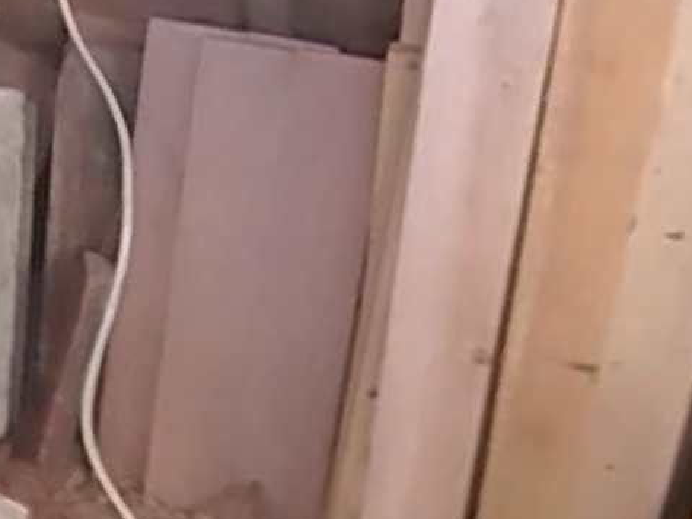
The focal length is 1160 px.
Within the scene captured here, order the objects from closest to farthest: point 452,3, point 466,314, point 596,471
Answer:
1. point 452,3
2. point 466,314
3. point 596,471

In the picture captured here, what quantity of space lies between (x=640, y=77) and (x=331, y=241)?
43.2 centimetres

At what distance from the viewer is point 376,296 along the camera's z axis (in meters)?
1.201

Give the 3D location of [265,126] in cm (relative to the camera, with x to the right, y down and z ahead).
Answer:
(-9.4, -15.6, 134.7)

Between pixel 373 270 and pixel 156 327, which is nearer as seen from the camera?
pixel 373 270

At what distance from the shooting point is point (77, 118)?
1.440 meters

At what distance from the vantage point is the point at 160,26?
1356mm

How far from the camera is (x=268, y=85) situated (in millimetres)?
1325

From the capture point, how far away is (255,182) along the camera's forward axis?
1385 millimetres

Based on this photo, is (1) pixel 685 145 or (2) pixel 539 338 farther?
(2) pixel 539 338

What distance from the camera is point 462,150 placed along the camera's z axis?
107.4 centimetres

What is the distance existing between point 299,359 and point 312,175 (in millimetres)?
233

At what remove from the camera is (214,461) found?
1.463m

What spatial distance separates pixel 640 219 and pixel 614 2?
227 mm

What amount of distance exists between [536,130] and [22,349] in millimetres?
791

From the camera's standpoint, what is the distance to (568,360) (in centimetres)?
125.5

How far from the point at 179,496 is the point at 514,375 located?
1.535ft

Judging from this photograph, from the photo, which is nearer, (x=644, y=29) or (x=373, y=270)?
(x=644, y=29)

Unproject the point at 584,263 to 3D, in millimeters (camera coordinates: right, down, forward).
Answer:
(243, 3, 1193)

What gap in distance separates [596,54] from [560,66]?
3.5 cm

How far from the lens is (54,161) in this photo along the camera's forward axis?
1469mm

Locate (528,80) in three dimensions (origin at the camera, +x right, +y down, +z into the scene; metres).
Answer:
(0.161, -0.159, 1.031)

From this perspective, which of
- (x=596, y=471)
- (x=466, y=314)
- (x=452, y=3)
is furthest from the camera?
(x=596, y=471)
